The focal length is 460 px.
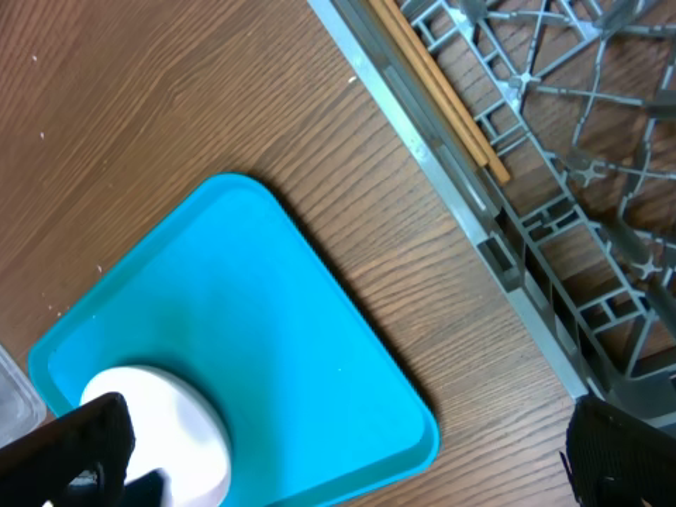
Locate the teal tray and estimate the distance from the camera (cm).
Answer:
[255,338], 42.3 cm

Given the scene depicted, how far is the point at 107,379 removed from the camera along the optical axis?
19.30 inches

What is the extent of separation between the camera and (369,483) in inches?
16.15

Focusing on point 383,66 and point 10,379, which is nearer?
point 383,66

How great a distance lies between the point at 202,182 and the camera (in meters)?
0.397

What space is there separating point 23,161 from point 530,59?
47.6 cm

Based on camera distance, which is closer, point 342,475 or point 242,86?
point 242,86

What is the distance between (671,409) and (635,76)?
0.197 metres

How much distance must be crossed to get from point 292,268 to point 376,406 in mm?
141

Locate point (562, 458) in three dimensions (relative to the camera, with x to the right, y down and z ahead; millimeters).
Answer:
(176, 161, 353)

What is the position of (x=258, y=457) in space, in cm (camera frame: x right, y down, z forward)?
(-8.1, 20.7, 46.6)

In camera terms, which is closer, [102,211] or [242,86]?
[242,86]

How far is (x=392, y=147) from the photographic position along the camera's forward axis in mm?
330

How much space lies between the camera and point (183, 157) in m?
0.395

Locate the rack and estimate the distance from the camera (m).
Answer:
[634,185], 0.274 m

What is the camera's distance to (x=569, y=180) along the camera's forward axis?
0.944ft

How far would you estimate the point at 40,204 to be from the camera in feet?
1.558

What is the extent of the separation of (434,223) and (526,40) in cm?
13.2

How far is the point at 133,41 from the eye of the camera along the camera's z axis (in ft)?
1.246
